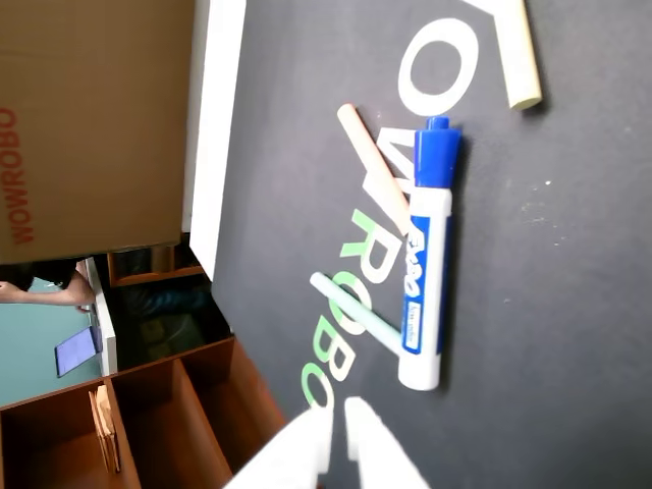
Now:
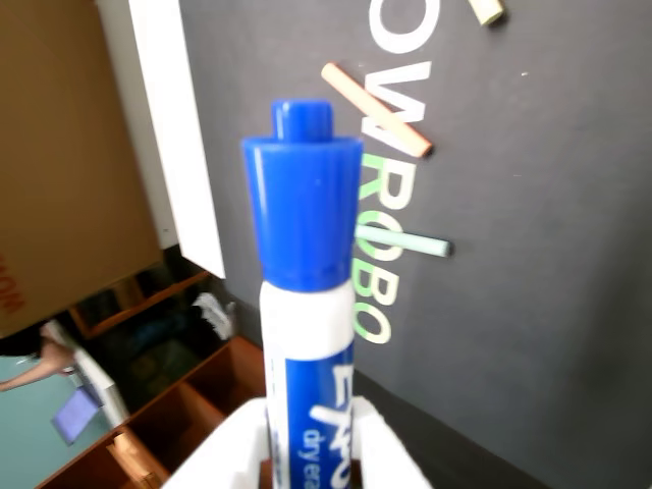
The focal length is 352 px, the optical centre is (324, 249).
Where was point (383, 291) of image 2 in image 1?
[338, 364]
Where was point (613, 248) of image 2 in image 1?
[597, 441]
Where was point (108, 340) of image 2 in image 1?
[128, 294]
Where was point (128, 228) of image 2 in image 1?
[154, 202]
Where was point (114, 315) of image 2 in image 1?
[143, 273]
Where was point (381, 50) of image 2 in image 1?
[402, 106]
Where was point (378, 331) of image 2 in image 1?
[323, 404]
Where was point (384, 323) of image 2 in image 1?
[330, 398]
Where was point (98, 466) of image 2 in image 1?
[73, 408]
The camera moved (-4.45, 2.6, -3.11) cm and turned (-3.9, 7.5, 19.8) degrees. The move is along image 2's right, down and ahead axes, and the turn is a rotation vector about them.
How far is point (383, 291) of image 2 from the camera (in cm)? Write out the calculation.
In image 1: (338, 364)
Lens distortion: small
Corrected for the turn = (338, 364) rotated by (3.9, -7.5, -19.8) degrees = (326, 335)
Parallax in x = 326 - 383 = -57 px
Pixels from centre = 326 - 324 = 2 px
Depth = (focal length * move right - pixels from centre * move ahead) / parallax = (352 * (-4.45) - 2 * (-3.11)) / (-57) = (-1566.4 - (-6.22)) / (-57) = -1560.18 / (-57) = 27.4 cm
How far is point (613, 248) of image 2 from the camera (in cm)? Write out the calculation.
In image 1: (597, 441)
Lens distortion: small
Corrected for the turn = (597, 441) rotated by (3.9, -7.5, -19.8) degrees = (563, 312)
Parallax in y = 312 - 248 = 64 px
Pixels from centre = 312 - 249 = 63 px
Depth = (focal length * move down - pixels from centre * move ahead) / parallax = (352 * 2.6 - 63 * (-3.11)) / 64 = (915.2 - (-195.93)) / 64 = 1111.13 / 64 = 17.4 cm
